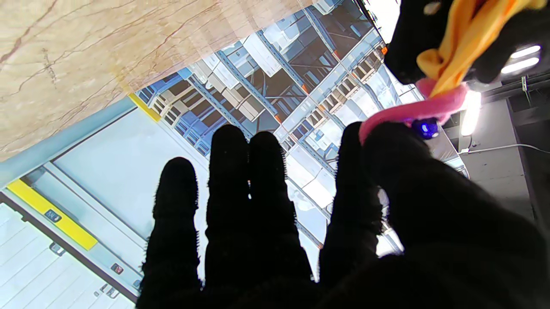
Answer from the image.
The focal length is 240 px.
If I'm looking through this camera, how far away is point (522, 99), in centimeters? 323.5 centimeters
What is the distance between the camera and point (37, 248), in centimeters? 32.4 centimeters
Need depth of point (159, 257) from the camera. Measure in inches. 3.9 inches
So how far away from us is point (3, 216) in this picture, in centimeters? 31.4 centimeters
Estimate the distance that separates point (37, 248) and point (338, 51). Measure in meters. 0.871 meters
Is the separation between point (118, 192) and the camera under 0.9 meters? Yes
